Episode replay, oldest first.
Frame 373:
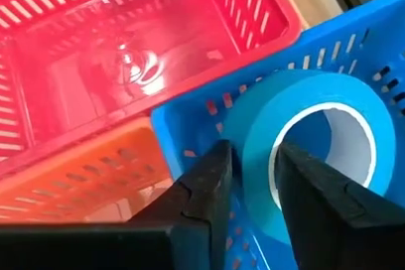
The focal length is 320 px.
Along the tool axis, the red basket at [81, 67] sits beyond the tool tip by 8 cm.
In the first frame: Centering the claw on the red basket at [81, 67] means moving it 9 cm left and 1 cm up.
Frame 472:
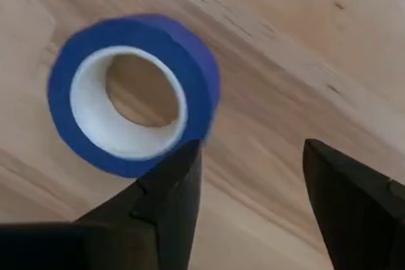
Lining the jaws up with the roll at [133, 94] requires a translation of 5 cm left and 1 cm up.
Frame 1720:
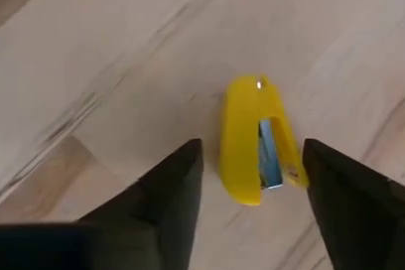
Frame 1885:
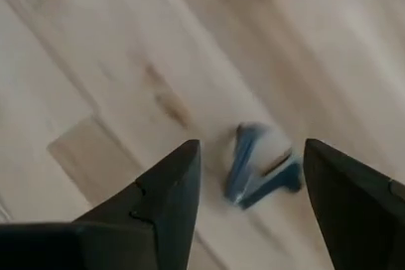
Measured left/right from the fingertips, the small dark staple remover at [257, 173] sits 1 cm right.
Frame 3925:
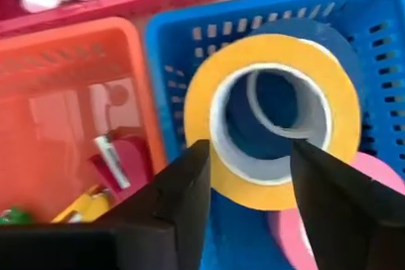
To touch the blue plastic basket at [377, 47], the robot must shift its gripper 6 cm right, 2 cm up and 5 cm forward.
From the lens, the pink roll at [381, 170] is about 14 cm away.
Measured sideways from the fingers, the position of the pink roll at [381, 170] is 6 cm right.
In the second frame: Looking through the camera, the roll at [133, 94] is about 14 cm away.
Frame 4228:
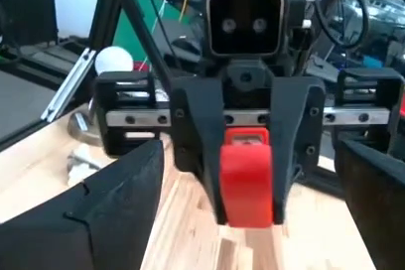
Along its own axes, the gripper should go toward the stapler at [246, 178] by 0 cm left and 1 cm down.
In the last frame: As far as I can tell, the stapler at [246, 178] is 11 cm from the camera.
